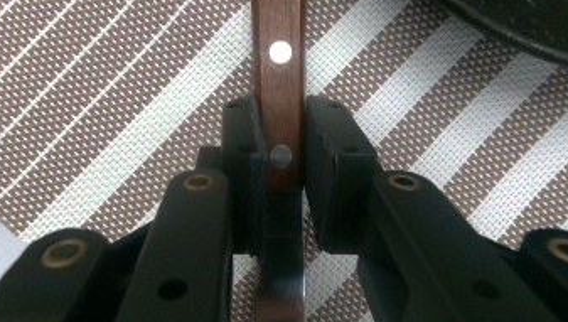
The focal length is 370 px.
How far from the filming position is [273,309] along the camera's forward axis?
9.5 centimetres

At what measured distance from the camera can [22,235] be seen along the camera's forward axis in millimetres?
101

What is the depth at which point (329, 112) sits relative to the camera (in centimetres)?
9.1

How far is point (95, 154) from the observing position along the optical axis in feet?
0.338

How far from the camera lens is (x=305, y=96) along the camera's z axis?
9.8 centimetres

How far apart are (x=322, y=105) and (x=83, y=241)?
62 millimetres

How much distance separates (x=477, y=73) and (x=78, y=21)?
0.388ft

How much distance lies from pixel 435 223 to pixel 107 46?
0.097 m

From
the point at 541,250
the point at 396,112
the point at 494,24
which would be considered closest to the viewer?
the point at 541,250

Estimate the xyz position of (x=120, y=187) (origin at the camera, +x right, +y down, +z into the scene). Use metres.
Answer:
(-0.048, 0.008, 0.104)

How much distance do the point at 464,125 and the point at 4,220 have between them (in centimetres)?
13.8

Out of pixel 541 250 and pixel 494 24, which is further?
pixel 494 24

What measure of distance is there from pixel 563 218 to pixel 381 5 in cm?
8.3

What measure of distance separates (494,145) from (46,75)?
0.438 feet

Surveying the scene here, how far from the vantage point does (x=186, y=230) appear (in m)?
0.062

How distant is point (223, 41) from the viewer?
10.5 cm

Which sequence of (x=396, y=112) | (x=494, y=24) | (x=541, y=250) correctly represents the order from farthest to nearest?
1. (x=396, y=112)
2. (x=494, y=24)
3. (x=541, y=250)

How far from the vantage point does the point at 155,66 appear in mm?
104

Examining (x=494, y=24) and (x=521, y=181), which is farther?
(x=521, y=181)

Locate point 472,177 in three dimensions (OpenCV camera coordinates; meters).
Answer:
(0.055, 0.005, 0.112)

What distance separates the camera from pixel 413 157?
110mm

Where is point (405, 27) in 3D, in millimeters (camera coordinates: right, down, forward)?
(35, -39, 110)
